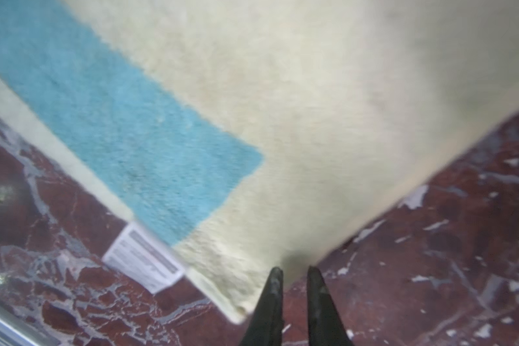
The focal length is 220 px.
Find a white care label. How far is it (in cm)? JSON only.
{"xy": [138, 255], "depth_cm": 11.4}
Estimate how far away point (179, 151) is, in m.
0.090
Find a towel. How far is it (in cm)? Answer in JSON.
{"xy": [249, 95], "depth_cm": 8.2}
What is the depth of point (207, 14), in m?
0.076
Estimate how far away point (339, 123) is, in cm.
8.4
